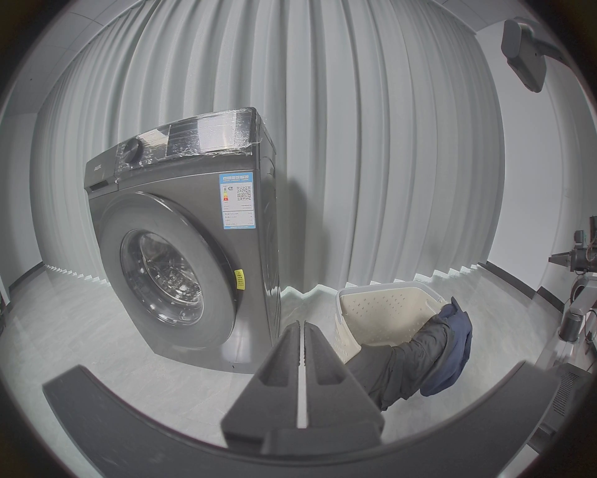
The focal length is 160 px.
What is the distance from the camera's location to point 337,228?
36.48 inches

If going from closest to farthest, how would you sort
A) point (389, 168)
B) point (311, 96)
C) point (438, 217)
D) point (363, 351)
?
point (363, 351) < point (311, 96) < point (389, 168) < point (438, 217)

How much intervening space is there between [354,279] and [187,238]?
1.035 m

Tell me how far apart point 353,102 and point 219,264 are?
3.131 feet

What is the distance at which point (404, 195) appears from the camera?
86.0 centimetres

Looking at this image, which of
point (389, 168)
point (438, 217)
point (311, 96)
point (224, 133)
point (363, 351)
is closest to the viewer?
point (224, 133)

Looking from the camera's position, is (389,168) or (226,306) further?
(389,168)

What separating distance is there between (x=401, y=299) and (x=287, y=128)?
0.990 m

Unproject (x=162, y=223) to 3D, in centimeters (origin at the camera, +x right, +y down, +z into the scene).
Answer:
(-27.2, -3.1, 26.6)

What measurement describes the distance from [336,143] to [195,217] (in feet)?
2.610

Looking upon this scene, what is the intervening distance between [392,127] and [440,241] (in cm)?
89.2

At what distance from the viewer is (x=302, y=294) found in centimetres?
103.2

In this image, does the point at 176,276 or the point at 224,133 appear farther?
the point at 176,276

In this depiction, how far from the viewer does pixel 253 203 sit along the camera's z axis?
30.6 centimetres

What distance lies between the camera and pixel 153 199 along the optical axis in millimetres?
243

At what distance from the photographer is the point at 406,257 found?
3.430 feet

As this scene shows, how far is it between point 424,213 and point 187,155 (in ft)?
4.097

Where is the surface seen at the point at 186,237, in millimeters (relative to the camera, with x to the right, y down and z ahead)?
(-217, -1, 275)

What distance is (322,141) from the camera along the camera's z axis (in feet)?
2.567

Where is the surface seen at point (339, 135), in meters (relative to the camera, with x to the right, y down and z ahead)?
(0.219, -0.552, 0.766)

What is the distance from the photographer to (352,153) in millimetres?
761

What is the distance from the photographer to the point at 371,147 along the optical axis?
788 mm

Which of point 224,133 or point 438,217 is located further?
point 438,217
